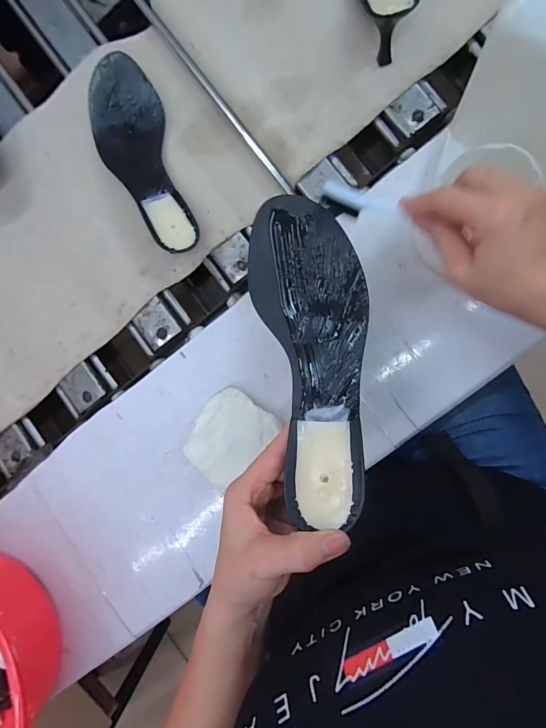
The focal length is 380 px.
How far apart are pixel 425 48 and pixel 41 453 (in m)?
0.682

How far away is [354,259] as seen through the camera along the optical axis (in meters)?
0.326

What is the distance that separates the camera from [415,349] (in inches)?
15.77

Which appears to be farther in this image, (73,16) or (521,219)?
(73,16)

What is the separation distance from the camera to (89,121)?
487mm

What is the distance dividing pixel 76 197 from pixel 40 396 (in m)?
0.265

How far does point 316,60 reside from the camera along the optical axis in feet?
1.510

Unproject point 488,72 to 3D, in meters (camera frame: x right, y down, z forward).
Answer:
(0.163, -0.221, 0.288)

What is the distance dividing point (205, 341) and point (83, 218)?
0.792 feet

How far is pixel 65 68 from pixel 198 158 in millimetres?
227

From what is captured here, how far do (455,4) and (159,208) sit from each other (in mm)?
409

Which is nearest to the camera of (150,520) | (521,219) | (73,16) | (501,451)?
(521,219)

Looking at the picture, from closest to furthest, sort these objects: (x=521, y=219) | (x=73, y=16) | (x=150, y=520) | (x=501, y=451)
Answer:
(x=521, y=219) → (x=501, y=451) → (x=150, y=520) → (x=73, y=16)

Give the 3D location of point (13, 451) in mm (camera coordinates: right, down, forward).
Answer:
(-352, 118, 515)

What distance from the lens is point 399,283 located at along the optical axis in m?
0.402

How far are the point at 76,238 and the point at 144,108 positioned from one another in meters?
0.185

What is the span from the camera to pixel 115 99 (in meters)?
0.484

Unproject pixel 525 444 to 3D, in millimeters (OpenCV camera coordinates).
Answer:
(267, 85, 403)

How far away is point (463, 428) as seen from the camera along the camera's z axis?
1.342 feet

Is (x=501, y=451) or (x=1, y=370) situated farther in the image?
(x=1, y=370)

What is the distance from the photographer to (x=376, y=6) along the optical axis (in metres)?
0.389

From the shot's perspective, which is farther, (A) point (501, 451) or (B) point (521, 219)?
(A) point (501, 451)

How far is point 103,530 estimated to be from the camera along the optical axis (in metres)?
0.460
